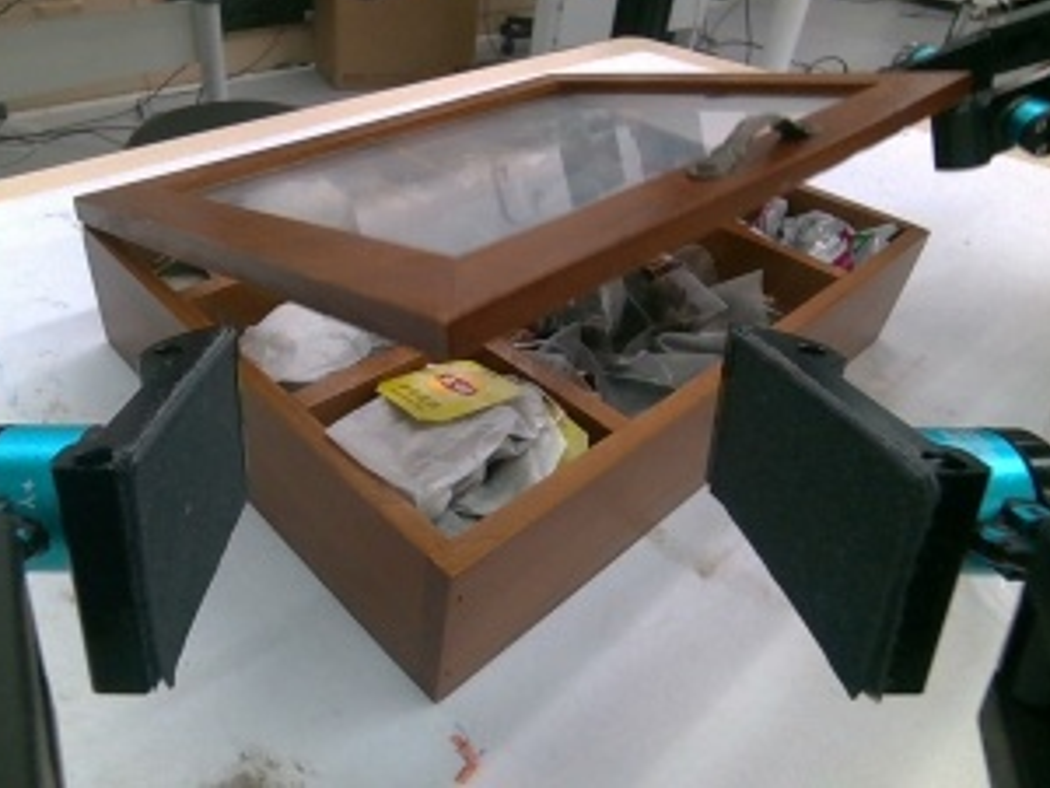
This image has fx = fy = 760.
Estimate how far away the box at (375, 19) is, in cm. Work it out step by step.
True span ≈ 56.2 cm
Edge pixels: (316, 19), (474, 19)
Span in the image = 474 - 316 = 158 px
Distance = focal length · true span / span in the image = 760 · 56.2 / 158 = 270.3 cm
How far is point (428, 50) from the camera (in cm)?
270.5
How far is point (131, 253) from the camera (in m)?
0.255
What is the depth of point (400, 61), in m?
2.685
